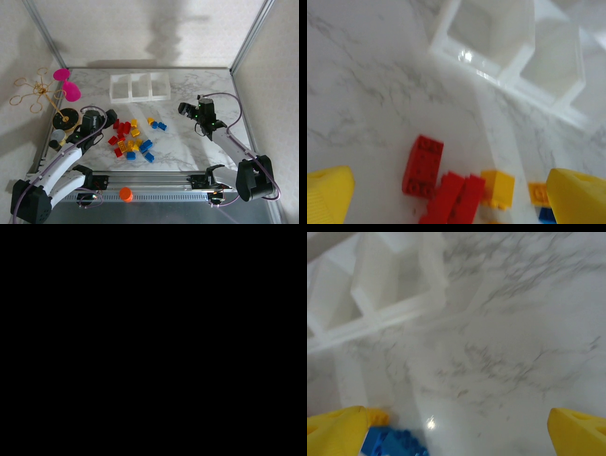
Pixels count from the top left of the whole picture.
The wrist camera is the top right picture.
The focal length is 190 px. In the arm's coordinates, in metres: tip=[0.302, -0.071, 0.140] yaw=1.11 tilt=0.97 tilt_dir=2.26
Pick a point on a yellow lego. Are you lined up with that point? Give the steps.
Yellow lego: at (498, 189)
Where the gripper would land if lowered vertically: (387, 179)
Error right in the picture ≈ 0.124 m
Error up in the picture ≈ -0.009 m
Picture right, in the arm's axes = (cos(yaw), sin(yaw)) = (cos(1.11), sin(1.11)) = (0.445, 0.896)
Picture up, in the arm's axes = (-sin(yaw), cos(yaw)) = (-0.896, 0.445)
Move = error right * picture right + error up * picture up = 0.124 * (0.445, 0.896) + (-0.009) * (-0.896, 0.445) = (0.063, 0.107) m
Target = tip + move = (0.302, -0.071) + (0.063, 0.107) = (0.365, 0.036) m
Length of the move = sqrt(0.063^2 + 0.107^2) = 0.124 m
Lined up (within 0.02 m)? 0.124 >= 0.02, so no
